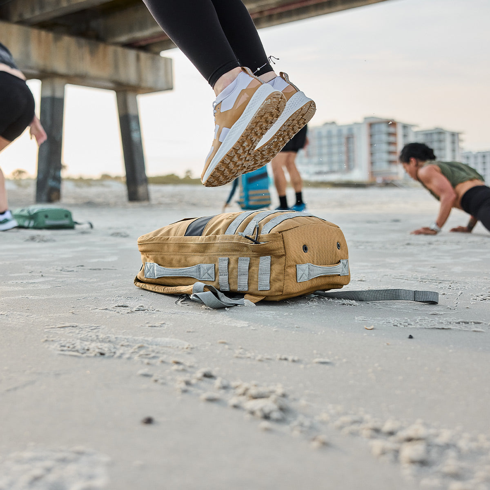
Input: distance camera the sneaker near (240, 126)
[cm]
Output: Around 162.6 centimetres
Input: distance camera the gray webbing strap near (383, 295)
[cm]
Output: Around 157.0 centimetres
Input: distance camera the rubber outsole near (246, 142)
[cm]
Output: Around 166.7 centimetres
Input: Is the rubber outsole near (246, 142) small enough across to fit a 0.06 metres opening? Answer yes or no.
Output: No
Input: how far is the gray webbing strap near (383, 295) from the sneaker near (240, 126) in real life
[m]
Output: Around 0.461 metres
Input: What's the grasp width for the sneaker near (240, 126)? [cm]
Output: Around 11.0 centimetres
